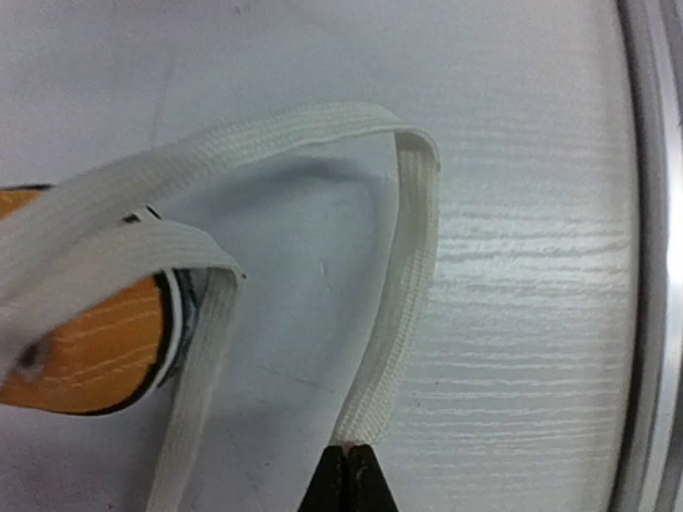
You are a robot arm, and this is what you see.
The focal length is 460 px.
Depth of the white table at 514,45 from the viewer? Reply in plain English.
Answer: 0.141 metres from the camera.
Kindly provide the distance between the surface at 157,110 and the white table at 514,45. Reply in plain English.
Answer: It's about 0.125 metres.
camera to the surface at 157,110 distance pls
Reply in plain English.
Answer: Approximately 0.141 metres.
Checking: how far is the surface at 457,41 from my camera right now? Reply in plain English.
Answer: Roughly 0.141 metres from the viewpoint.
